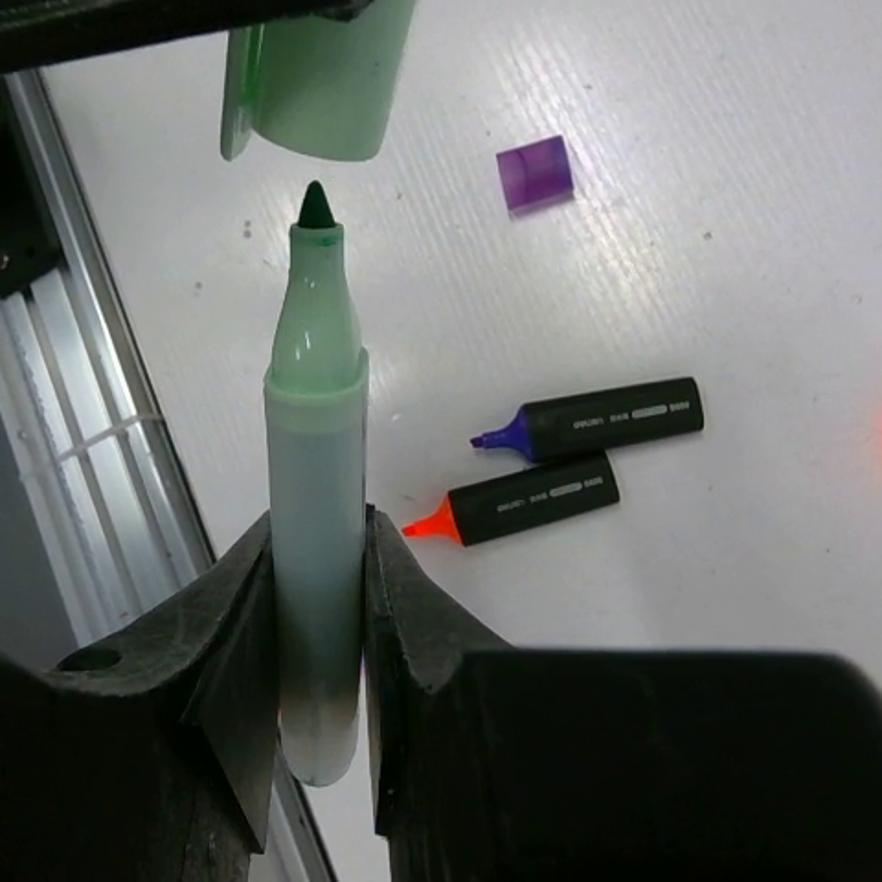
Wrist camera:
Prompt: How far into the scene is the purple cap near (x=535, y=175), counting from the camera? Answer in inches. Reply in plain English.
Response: The distance between the lens and the purple cap near (x=535, y=175) is 12.7 inches.

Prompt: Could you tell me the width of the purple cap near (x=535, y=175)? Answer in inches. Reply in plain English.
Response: Side to side, the width of the purple cap near (x=535, y=175) is about 1.2 inches.

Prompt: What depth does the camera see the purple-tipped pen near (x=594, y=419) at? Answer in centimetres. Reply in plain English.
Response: Measured from the camera, the purple-tipped pen near (x=594, y=419) is 31.4 centimetres away.

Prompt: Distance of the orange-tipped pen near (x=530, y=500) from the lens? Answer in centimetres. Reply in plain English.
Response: The camera sees the orange-tipped pen near (x=530, y=500) at a depth of 32.3 centimetres.

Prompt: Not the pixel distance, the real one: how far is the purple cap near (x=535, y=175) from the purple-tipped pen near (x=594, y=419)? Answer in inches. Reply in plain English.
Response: Going straight from the purple cap near (x=535, y=175) to the purple-tipped pen near (x=594, y=419) covers 4.5 inches.

